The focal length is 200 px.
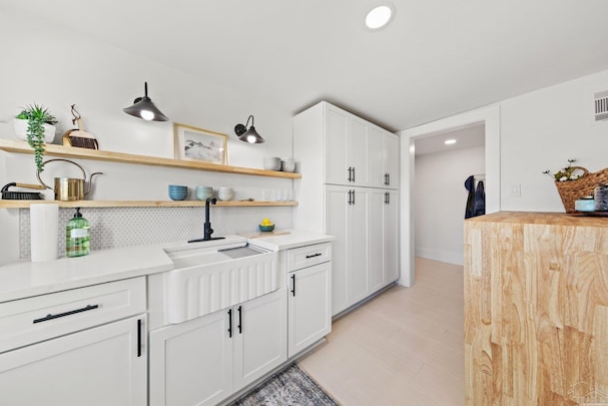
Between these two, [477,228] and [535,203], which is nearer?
[477,228]

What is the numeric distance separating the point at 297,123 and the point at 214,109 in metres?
0.89

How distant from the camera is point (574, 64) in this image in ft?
5.17

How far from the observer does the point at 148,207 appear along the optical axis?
149 centimetres

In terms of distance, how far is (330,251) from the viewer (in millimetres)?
1825

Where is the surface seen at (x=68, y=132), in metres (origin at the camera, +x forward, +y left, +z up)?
(1.24, 1.46, 0.44)

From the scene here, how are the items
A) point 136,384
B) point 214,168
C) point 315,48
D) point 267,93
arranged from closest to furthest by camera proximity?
1. point 136,384
2. point 315,48
3. point 214,168
4. point 267,93

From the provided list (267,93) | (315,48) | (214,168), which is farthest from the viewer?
(267,93)

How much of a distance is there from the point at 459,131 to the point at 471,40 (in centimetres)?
201

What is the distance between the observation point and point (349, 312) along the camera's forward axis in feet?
7.59

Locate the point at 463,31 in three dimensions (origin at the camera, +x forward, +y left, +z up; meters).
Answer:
(1.26, -1.00, 1.08)

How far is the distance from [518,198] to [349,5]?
94.6 inches

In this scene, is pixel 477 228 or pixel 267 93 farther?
pixel 267 93

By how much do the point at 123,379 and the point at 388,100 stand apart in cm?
284

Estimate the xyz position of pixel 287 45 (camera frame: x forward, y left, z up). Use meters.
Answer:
(1.39, 0.11, 1.09)

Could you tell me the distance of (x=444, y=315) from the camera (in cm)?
223

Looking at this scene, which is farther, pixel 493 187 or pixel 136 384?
pixel 493 187

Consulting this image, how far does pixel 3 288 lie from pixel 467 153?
5.41 meters

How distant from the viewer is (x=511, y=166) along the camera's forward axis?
209cm

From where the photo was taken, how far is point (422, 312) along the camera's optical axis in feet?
7.52

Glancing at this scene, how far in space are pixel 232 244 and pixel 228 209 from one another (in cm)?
37

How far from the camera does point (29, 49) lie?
3.88 ft

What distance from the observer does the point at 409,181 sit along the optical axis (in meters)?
2.91
